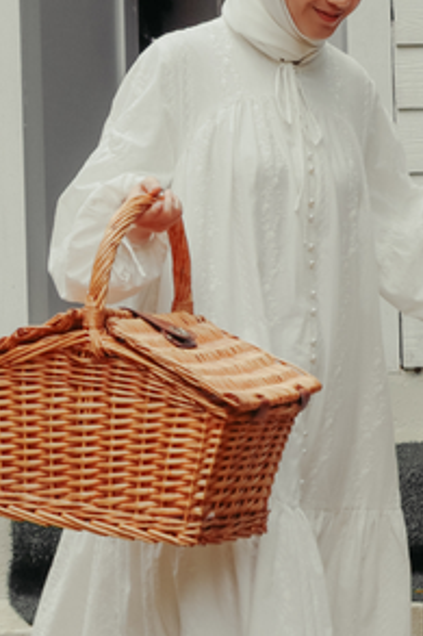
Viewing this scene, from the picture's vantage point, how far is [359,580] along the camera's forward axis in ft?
9.35

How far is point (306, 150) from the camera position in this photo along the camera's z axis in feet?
9.10

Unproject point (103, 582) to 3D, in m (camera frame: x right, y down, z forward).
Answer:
(-0.20, 0.48, 2.74)

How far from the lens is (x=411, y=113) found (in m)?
5.29

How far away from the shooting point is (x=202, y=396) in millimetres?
2246

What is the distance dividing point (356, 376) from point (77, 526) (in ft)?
2.43

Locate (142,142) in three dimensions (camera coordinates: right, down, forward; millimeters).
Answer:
(-124, -315, 2735)

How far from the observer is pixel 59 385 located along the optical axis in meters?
2.42

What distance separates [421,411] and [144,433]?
3.08m

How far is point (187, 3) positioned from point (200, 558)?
545 centimetres

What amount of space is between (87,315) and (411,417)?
308cm

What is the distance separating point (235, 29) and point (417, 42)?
262cm

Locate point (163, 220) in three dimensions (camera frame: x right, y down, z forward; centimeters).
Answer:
(-8, -16, 255)

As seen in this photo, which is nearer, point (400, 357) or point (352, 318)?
point (352, 318)

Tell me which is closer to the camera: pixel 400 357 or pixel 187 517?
pixel 187 517

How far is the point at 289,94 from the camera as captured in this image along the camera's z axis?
2.79 meters

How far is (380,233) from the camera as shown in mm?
3045

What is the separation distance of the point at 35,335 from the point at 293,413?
0.43 m

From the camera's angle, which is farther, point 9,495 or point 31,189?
point 31,189

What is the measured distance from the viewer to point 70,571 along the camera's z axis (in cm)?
282

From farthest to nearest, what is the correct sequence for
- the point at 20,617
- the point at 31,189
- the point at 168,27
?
the point at 168,27
the point at 31,189
the point at 20,617

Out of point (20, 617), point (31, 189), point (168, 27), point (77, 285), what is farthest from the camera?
point (168, 27)

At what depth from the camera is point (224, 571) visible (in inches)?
102
